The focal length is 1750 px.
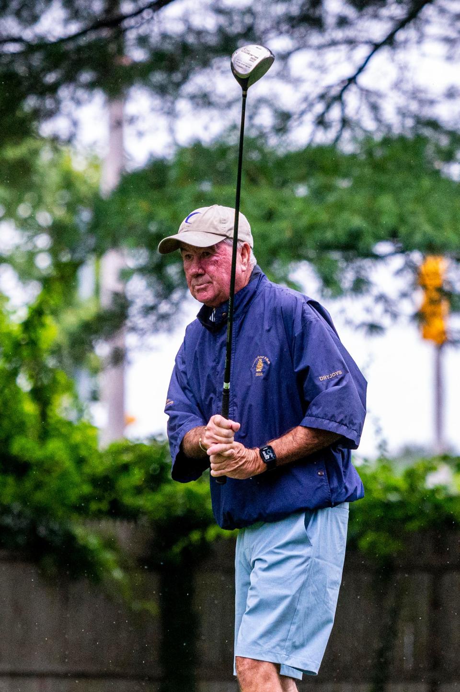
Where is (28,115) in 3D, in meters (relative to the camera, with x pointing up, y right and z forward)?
(1.30, -1.14, 9.89)

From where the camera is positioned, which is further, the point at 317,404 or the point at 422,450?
the point at 422,450

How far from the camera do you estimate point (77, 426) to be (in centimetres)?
938

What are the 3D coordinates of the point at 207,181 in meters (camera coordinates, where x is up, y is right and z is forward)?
(0.90, -0.12, 9.51)

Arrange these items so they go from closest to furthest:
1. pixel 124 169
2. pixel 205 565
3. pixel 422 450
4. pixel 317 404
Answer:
1. pixel 317 404
2. pixel 205 565
3. pixel 124 169
4. pixel 422 450

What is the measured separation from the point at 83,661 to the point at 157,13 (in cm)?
351

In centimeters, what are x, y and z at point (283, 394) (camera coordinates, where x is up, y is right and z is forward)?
(-15, 16, 524)

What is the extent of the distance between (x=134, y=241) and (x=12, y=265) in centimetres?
1288

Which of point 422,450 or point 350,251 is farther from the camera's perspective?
point 422,450

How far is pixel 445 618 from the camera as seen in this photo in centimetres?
879

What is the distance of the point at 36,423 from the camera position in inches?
364

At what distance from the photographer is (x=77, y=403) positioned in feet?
32.1

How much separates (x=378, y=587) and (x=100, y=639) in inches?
56.1

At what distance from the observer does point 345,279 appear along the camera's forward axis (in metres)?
9.32

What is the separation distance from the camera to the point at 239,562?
18.1 feet

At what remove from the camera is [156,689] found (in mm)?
8758

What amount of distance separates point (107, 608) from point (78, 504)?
22.3 inches

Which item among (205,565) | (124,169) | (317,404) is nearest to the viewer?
(317,404)

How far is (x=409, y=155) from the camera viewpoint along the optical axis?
30.8 feet

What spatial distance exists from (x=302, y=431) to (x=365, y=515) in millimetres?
3808

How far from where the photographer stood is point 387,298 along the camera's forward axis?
9.43m

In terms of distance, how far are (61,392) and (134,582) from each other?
1.21m

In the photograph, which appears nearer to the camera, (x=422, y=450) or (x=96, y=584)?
(x=96, y=584)
